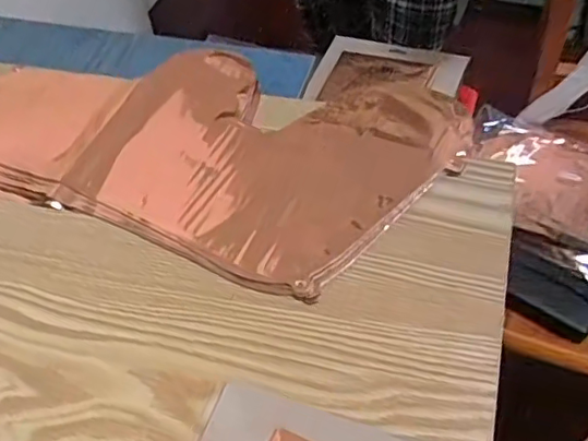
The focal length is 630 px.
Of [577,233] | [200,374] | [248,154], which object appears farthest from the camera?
[577,233]

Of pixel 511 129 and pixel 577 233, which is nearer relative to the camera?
pixel 577 233

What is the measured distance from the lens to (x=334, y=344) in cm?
40.5

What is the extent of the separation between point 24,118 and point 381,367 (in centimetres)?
37.5

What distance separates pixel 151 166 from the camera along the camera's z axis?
0.50 metres

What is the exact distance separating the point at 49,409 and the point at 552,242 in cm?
66.4

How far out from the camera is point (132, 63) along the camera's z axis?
65.1 centimetres

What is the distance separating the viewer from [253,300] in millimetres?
428

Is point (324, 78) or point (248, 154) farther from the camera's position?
point (324, 78)

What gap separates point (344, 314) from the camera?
415mm

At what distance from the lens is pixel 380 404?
0.38 metres

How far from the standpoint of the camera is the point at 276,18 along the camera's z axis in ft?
4.32

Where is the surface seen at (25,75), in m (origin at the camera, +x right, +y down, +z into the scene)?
(-0.248, -0.134, 0.581)

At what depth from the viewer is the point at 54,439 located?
0.38 metres

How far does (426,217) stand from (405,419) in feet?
0.50

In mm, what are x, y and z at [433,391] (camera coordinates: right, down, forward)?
(84, 103, 381)

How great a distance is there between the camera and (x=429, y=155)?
1.626 feet

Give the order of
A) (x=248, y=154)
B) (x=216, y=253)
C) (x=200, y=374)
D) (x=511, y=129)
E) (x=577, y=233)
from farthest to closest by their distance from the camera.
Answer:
(x=511, y=129), (x=577, y=233), (x=248, y=154), (x=216, y=253), (x=200, y=374)

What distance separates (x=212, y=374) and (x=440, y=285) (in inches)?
6.36

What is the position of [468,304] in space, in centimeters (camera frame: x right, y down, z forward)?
(11.4, 5.4, 41.4)

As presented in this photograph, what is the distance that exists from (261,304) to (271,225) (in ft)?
0.20

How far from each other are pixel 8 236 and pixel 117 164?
9.9 cm

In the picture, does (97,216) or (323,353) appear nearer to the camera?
(323,353)
